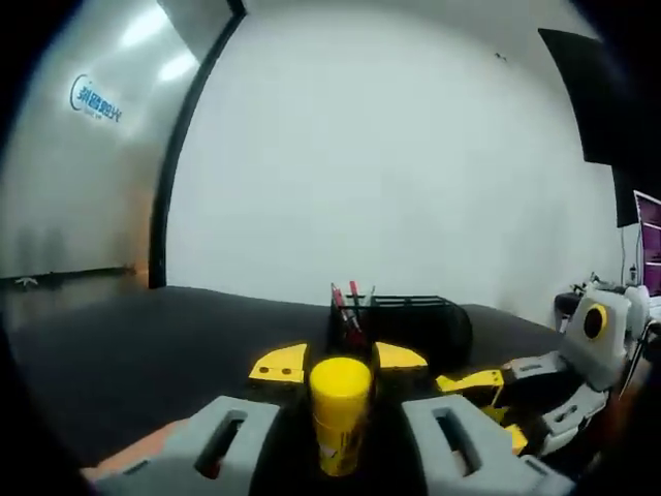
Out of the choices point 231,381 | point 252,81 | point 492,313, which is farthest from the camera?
point 252,81

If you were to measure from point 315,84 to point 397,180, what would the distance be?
19.41 inches

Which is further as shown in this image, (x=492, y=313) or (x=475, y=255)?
(x=475, y=255)

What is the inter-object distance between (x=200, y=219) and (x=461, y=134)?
1043 mm

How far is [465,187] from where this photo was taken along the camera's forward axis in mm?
694

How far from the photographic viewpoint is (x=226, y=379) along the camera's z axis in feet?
0.75

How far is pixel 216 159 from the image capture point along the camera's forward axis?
66.1 cm

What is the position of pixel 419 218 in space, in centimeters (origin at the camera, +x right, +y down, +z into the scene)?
(28.3, -10.3, 69.2)

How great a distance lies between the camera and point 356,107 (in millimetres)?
674

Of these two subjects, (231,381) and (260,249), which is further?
(260,249)

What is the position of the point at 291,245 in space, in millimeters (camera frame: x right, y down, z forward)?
(-137, -12, 682)

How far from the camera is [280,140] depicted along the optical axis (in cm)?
66.9

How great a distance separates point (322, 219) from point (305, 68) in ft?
2.12

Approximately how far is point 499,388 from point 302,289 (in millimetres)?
628

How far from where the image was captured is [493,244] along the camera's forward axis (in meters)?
0.71

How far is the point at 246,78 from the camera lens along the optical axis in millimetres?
654

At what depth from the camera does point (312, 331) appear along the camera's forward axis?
457mm
